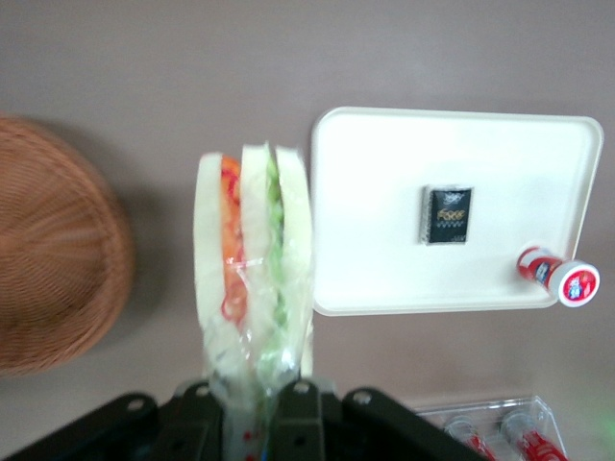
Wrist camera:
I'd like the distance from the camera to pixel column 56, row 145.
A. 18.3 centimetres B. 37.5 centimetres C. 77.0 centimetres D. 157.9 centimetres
B
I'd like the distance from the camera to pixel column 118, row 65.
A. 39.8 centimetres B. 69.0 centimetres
A
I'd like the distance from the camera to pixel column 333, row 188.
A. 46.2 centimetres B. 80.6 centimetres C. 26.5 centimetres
A
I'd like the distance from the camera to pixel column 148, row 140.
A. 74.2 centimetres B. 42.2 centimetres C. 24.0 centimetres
B
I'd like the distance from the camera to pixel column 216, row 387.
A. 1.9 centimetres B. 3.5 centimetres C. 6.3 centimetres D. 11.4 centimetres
D
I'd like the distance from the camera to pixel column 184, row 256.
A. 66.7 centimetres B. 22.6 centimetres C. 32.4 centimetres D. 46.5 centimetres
D
